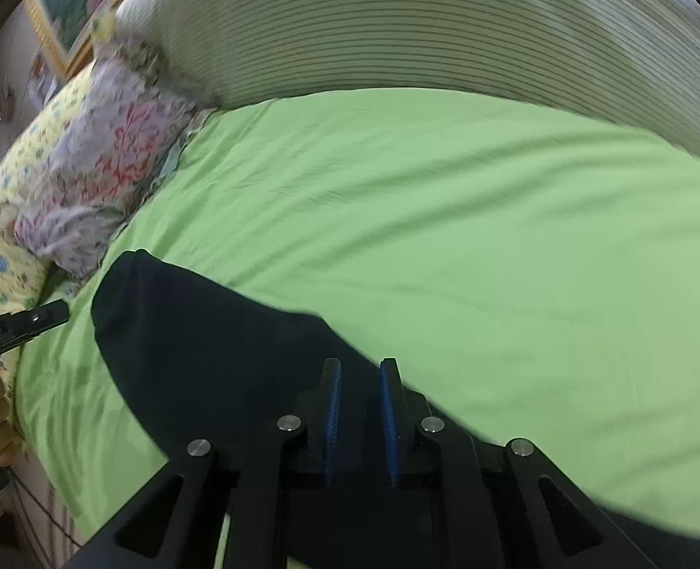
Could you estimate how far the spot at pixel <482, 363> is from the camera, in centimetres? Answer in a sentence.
The camera sees the spot at pixel <482, 363> at a depth of 18.0 cm.

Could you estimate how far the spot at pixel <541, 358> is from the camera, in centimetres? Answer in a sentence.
The camera sees the spot at pixel <541, 358> at a depth of 16.8 cm.

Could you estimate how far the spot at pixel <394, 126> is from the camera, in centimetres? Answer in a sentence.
The camera sees the spot at pixel <394, 126> at a depth of 30.2 cm.

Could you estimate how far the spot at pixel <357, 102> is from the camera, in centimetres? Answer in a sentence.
The camera sees the spot at pixel <357, 102> at a depth of 33.4 cm.

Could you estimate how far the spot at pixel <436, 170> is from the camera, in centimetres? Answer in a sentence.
The camera sees the spot at pixel <436, 170> at a depth of 26.9 cm.

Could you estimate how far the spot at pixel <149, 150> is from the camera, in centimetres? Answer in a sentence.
The camera sees the spot at pixel <149, 150> at a depth of 40.9 cm.

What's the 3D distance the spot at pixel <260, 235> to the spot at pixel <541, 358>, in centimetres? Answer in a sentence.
The straight-line distance between the spot at pixel <260, 235> and the spot at pixel <541, 358> is 27.3 cm.

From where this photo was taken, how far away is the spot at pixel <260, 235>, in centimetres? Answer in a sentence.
The spot at pixel <260, 235> lies at roughly 29.1 cm from the camera.

